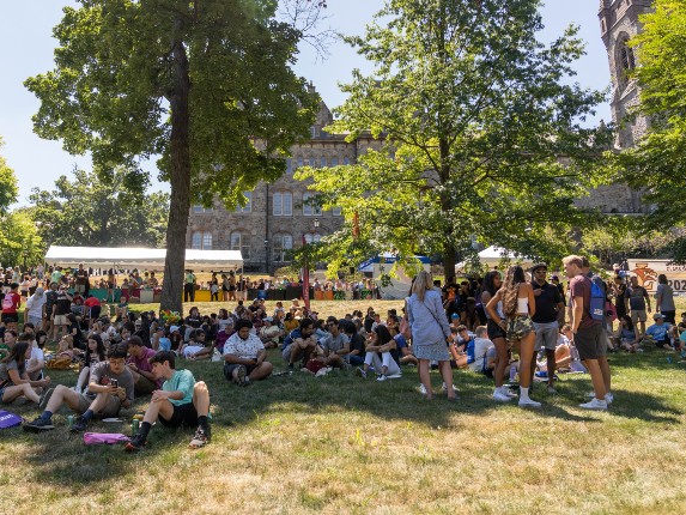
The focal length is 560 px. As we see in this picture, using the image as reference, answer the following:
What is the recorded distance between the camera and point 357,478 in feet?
15.1

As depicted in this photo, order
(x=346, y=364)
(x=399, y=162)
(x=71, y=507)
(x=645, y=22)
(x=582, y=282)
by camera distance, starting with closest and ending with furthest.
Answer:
(x=71, y=507)
(x=582, y=282)
(x=346, y=364)
(x=645, y=22)
(x=399, y=162)

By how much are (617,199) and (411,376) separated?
2422 inches

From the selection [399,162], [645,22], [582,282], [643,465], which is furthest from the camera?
[399,162]

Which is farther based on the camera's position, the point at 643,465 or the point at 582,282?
the point at 582,282

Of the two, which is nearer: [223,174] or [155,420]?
[155,420]

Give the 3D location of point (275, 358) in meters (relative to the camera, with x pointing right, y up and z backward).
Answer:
(-1.52, -2.28, -12.65)

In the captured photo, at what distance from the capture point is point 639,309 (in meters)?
15.2

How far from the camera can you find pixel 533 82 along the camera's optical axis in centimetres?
1701

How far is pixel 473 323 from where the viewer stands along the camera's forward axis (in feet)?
49.8

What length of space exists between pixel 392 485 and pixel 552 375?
4.60 m

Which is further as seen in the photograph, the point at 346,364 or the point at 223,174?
the point at 223,174

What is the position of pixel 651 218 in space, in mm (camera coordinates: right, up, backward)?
(7881, 995, -14667)

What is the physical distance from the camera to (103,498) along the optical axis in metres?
4.19

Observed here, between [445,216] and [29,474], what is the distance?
13225 millimetres

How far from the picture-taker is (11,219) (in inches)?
2061

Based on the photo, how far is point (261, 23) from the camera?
53.3ft

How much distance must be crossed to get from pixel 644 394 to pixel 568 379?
61.1 inches

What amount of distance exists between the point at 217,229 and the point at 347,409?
5149cm

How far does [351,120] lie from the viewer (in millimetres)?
18429

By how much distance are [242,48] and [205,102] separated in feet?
8.07

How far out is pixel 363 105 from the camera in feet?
60.1

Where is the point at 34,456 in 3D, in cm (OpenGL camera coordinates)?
(-296, -191, -528)
